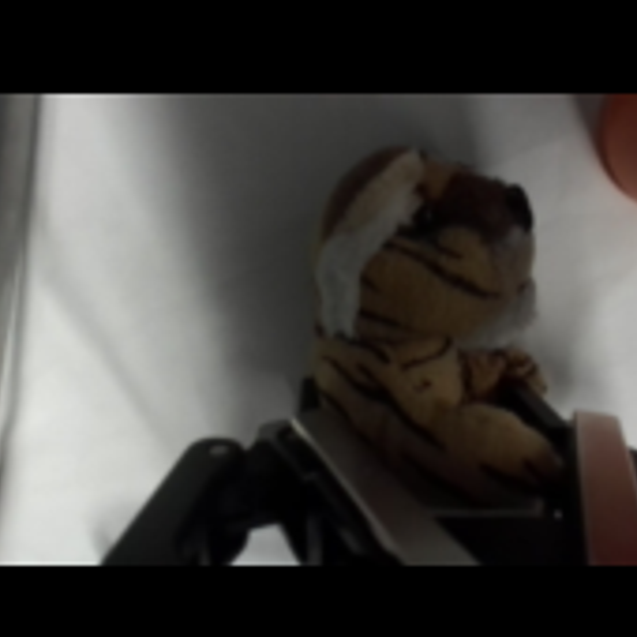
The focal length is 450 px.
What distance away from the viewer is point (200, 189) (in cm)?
15.4

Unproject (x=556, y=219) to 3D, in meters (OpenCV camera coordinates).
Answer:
(0.081, -0.034, 0.154)

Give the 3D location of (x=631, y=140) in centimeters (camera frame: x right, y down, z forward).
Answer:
(9.1, -5.2, 13.3)

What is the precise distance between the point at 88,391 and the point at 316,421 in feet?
0.345

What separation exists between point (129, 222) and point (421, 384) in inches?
4.46

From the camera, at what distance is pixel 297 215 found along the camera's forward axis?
155 mm

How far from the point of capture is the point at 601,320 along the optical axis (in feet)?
0.529

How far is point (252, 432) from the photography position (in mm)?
173

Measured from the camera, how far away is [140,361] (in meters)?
0.168

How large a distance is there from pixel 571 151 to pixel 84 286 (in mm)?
172

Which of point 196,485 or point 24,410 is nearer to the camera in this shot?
point 196,485

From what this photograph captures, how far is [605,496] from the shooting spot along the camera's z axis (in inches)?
3.19

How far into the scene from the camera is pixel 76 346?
16.7 centimetres

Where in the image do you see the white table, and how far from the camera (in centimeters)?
[148,286], 16.2 centimeters

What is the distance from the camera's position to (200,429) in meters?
0.173

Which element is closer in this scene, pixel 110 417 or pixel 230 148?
pixel 230 148

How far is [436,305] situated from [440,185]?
0.096 ft
